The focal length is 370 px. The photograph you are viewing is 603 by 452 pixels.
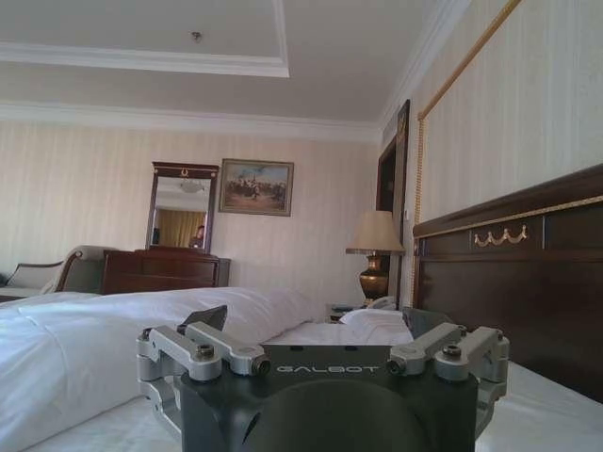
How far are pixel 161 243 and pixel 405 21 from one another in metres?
3.074

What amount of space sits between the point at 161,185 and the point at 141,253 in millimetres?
859

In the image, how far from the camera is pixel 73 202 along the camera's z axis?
4033 mm

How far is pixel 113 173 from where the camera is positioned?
13.323 feet

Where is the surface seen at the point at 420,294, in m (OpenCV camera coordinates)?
(0.704, 0.377, 2.119)

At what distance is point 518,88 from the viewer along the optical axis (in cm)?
130.1

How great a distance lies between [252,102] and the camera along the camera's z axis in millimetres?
3697

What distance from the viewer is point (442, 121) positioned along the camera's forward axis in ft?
6.840

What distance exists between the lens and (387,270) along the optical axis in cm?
302.2

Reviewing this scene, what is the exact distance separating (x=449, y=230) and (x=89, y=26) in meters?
2.982

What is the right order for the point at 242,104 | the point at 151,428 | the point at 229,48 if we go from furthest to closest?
the point at 242,104
the point at 229,48
the point at 151,428

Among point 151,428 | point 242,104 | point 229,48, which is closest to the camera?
point 151,428

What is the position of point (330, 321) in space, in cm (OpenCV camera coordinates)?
(18.9, 54.6, 217.2)

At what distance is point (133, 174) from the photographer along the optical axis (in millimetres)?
4058

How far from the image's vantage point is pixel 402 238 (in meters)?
2.777

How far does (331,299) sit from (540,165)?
2938 millimetres

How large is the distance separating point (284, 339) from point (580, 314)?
39.66 inches

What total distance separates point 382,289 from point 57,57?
3.342 m

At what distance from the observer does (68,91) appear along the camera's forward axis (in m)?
3.743

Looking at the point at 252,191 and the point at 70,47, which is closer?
the point at 70,47

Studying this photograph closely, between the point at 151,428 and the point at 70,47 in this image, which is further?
the point at 70,47

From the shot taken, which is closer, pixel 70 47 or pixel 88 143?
pixel 70 47

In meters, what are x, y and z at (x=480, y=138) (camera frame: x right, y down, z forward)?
(0.784, -0.389, 1.584)
